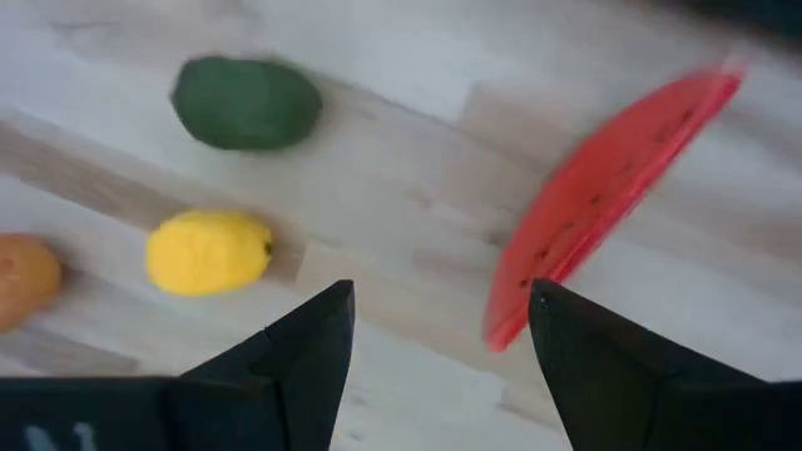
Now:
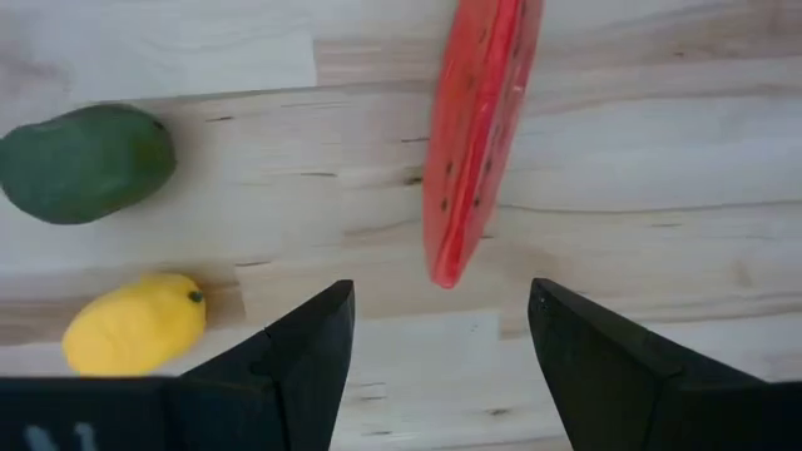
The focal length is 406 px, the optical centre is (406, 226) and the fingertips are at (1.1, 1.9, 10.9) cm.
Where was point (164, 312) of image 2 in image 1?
[242, 251]
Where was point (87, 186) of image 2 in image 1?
[243, 123]
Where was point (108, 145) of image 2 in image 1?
[277, 101]
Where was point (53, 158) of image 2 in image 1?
[230, 91]
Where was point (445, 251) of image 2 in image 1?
[507, 323]
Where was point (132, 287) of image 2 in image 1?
[228, 217]
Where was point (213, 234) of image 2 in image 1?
[305, 203]
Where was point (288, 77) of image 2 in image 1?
[437, 107]
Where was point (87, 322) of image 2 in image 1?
[181, 231]
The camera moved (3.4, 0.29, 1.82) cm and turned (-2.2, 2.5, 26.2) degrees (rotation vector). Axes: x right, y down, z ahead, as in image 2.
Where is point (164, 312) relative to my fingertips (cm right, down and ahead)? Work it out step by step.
In image 1: (242, 251)
Lens distortion: small
Corrected for the turn = (242, 251) rotated by (2.2, -2.5, -26.2) degrees = (247, 311)
Shift in x = 247 - 164 = 83 px
Pixels from centre = 247 - 406 = -159 px
Depth = (focal length · move right - pixels from centre · move ahead) / shift = (406 · 3.4 - (-159) · 1.82) / 83 = (1380.4 - (-289.38)) / 83 = 1669.78 / 83 = 20.1 cm
Right of the camera = (x - centre x) · depth / focal length = (164 - 406) · 20.1 / 406 = -12.0 cm
Down from the camera = (y - centre y) · depth / focal length = (312 - 226) · 20.1 / 406 = 4.3 cm
From the fingertips = (right, down, depth) - fingertips = (-12.0, 4.3, 20.1) - (1.1, 1.9, 10.9) = (-13.1, 2.4, 9.2) cm
Would the fingertips close on that exact spot? no
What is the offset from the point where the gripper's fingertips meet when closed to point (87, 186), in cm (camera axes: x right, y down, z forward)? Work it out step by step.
In image 1: (243, 123)
Lens distortion: small
Corrected for the turn = (243, 123) rotated by (2.2, -2.5, -26.2) degrees = (188, 194)
Shift in x = 188 - 87 = 101 px
Pixels from centre = 188 - 406 = -218 px
Depth = (focal length · move right - pixels from centre · move ahead) / shift = (406 · 3.4 - (-218) · 1.82) / 101 = (1380.4 - (-396.76)) / 101 = 1777.16 / 101 = 17.6 cm
Right of the camera ≈ -14.1 cm
Down from the camera ≈ -1.8 cm
From the fingertips = (right, down, depth) - fingertips = (-14.1, -1.8, 17.6) - (1.1, 1.9, 10.9) = (-15.2, -3.7, 6.7) cm
Would the fingertips close on that exact spot? no
